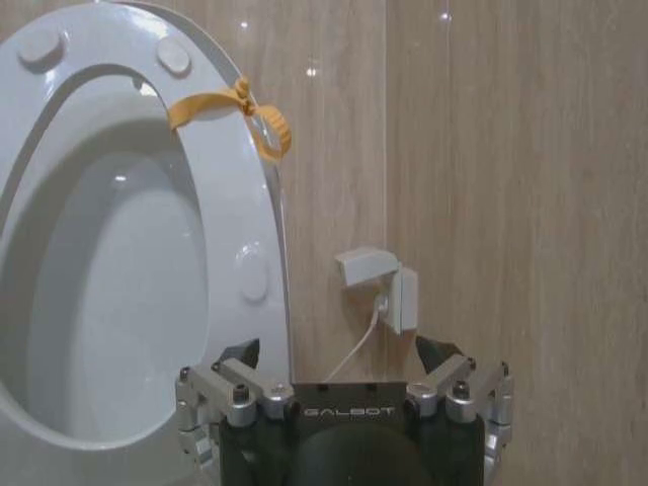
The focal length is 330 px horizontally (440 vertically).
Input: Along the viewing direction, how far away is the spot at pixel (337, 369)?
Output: 661 mm.
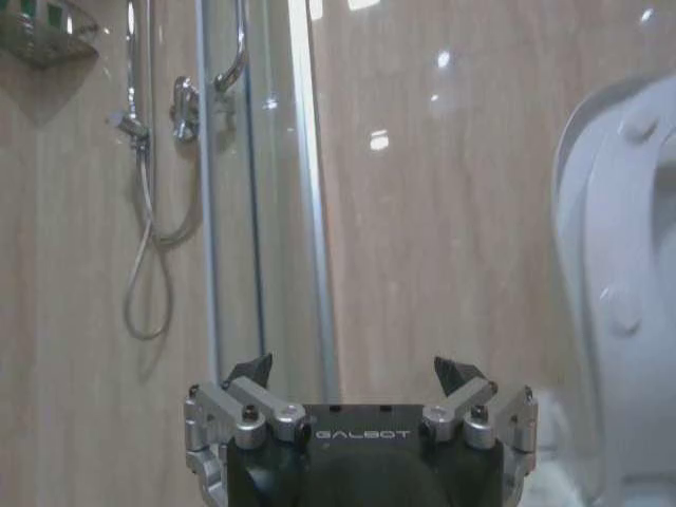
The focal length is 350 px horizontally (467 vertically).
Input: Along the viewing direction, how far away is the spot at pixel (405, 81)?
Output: 815 mm.
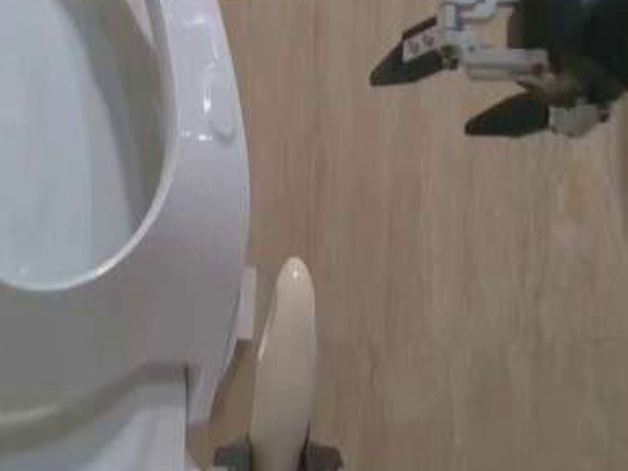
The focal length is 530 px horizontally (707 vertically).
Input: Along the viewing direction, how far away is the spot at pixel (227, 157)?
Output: 432 mm.
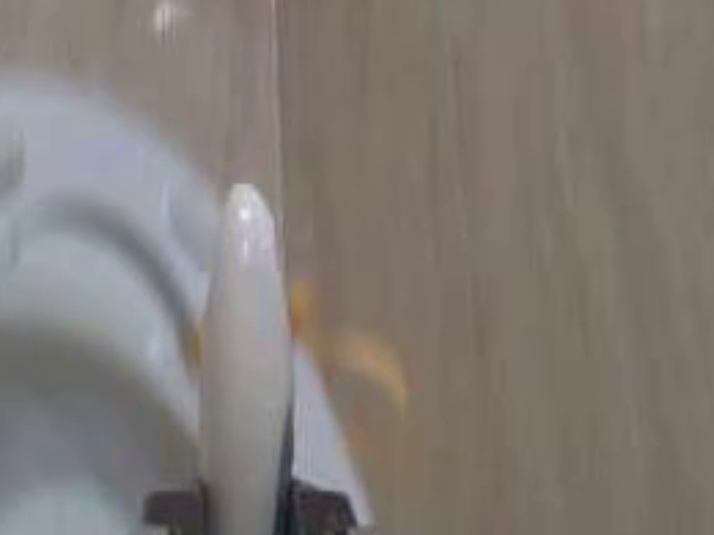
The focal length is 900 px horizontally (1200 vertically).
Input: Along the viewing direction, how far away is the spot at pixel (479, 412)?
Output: 877 mm.
